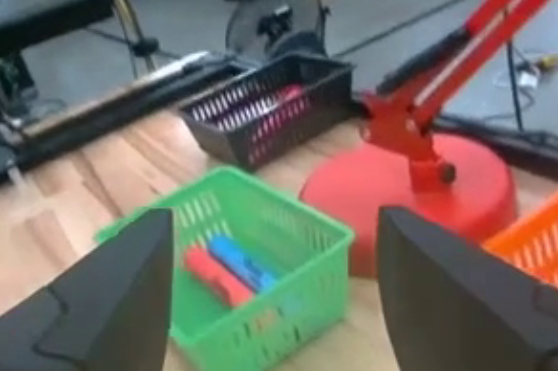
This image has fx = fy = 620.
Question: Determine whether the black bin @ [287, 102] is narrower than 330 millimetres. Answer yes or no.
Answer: Yes.

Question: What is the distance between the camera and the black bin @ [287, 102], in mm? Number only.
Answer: 575

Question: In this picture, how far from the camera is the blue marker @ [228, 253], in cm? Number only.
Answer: 43

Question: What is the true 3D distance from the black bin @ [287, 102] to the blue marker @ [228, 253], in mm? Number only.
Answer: 191

